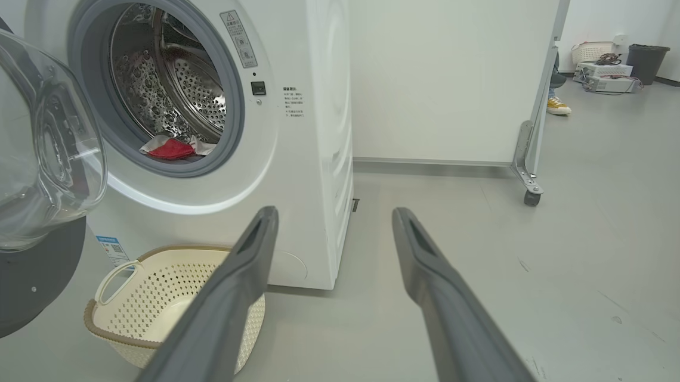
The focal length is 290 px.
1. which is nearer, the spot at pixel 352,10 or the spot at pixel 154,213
The spot at pixel 154,213.
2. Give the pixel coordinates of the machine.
311,93
